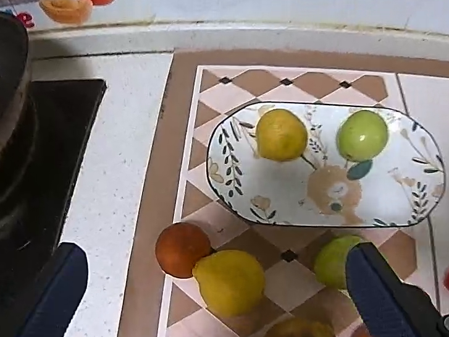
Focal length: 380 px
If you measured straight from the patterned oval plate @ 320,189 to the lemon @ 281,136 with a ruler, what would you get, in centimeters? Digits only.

7.6

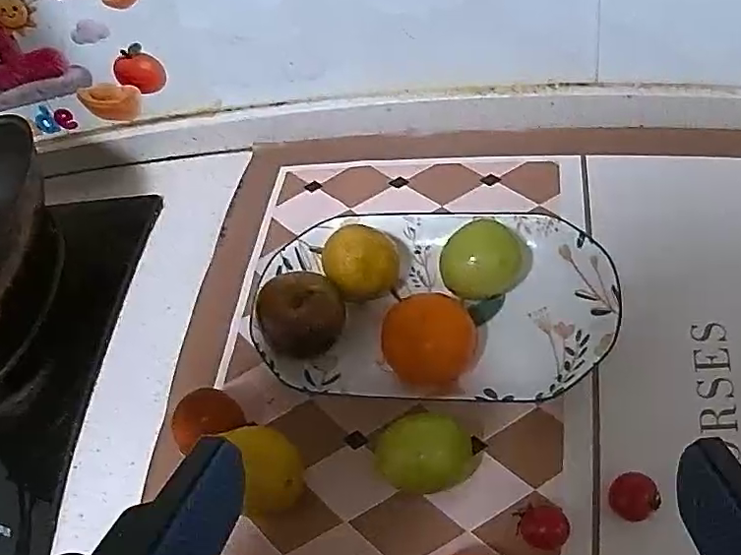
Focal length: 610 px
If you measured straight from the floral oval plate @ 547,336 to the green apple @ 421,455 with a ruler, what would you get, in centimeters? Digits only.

13.3

